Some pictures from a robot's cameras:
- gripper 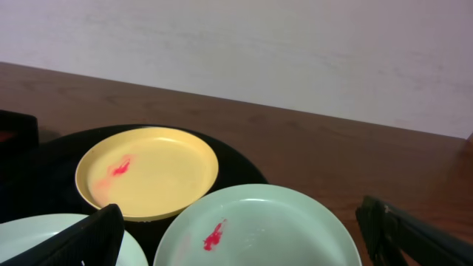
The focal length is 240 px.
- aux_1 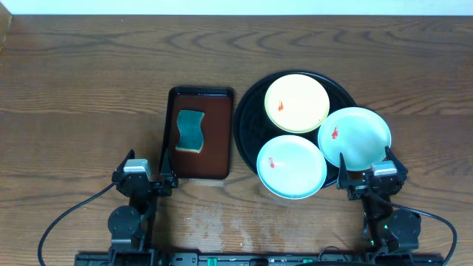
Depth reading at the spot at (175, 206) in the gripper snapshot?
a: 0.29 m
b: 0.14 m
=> a
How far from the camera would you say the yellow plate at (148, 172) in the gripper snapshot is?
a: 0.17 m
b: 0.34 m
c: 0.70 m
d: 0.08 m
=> b
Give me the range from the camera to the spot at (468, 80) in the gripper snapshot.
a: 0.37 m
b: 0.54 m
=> b
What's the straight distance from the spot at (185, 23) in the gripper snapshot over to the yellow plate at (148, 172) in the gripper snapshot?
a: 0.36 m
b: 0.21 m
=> a
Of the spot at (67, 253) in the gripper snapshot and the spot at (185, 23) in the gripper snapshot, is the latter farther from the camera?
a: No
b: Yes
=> b
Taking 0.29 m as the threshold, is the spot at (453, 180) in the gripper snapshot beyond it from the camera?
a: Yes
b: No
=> a
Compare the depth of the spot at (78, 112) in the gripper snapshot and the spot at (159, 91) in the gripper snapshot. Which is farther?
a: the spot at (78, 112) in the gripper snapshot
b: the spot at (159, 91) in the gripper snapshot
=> b
